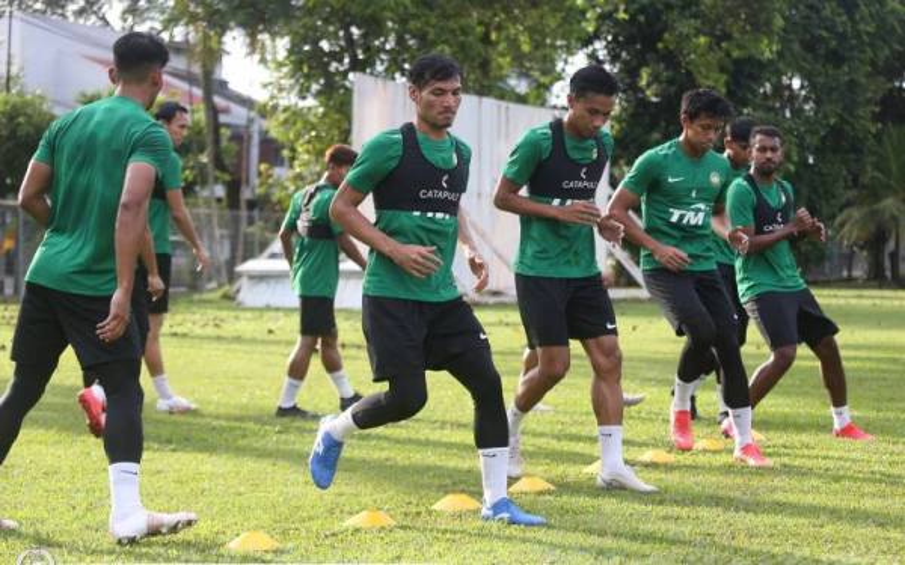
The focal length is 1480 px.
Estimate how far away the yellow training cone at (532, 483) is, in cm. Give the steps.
Opposite edges: (508, 487), (555, 487)
Real span ≈ 23.7 cm
Apparent span = 555 − 508 = 47 px
Distance = focal length × real span ÷ apparent span = 1480 × 23.7 ÷ 47 = 746.3 cm
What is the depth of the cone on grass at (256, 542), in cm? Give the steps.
Opposite edges: (226, 546), (279, 544)
Real span ≈ 21.6 cm
Apparent span = √((279 − 226)² + (546 − 544)²) = 53 px
Distance = focal length × real span ÷ apparent span = 1480 × 21.6 ÷ 53 = 603.2 cm
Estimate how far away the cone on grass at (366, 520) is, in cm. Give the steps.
Opposite edges: (344, 523), (394, 521)
Real span ≈ 22.3 cm
Apparent span = √((394 − 344)² + (523 − 521)²) = 50 px
Distance = focal length × real span ÷ apparent span = 1480 × 22.3 ÷ 50 = 660.1 cm
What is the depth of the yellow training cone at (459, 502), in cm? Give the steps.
Opposite edges: (431, 506), (480, 506)
Real span ≈ 22.8 cm
Apparent span = 480 − 431 = 49 px
Distance = focal length × real span ÷ apparent span = 1480 × 22.8 ÷ 49 = 688.7 cm
